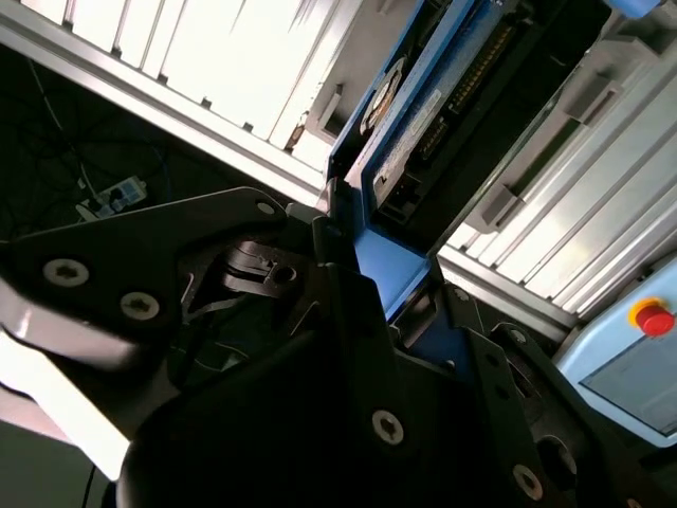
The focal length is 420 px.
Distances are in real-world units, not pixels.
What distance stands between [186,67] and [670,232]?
0.476 meters

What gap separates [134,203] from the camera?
1.295 m

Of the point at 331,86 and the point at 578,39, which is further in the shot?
the point at 331,86

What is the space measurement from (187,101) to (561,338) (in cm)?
46.5

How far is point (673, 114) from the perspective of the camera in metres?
0.354

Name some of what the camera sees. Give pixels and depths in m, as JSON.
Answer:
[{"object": "disk", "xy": [417, 116], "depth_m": 0.135}]

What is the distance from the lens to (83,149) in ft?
4.030

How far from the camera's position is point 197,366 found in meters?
1.640

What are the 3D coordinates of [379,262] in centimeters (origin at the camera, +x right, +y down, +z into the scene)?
(1.3, 0.3, 13.0)

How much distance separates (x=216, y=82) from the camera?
0.350 m

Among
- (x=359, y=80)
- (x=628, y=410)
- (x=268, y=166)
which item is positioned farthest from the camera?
(x=628, y=410)

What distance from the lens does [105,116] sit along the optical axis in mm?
1184

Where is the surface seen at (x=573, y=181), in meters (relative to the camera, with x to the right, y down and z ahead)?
(0.220, -0.065, 0.385)

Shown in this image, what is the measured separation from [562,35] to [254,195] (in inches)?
3.52

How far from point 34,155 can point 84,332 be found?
149.2 centimetres

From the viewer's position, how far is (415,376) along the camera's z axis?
0.089 meters

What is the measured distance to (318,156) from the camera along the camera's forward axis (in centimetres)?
38.1

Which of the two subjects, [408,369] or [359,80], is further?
[359,80]
